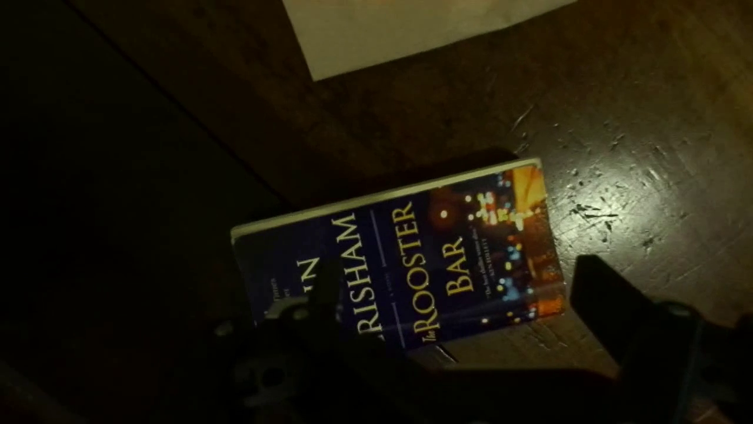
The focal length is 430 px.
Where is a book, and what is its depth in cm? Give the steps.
Location: (405, 253)
Endpoints: (250, 305), (551, 234)
Apparent size = sqrt((551 - 250)**2 + (305 - 234)**2) = 309 px
Actual size ~ 18.8 cm
Distance from the camera = focal length * actual size / apparent size = 430 * 18.8 / 309 = 26.2 cm
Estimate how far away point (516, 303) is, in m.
0.264
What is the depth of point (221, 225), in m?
0.284
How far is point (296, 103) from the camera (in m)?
0.273
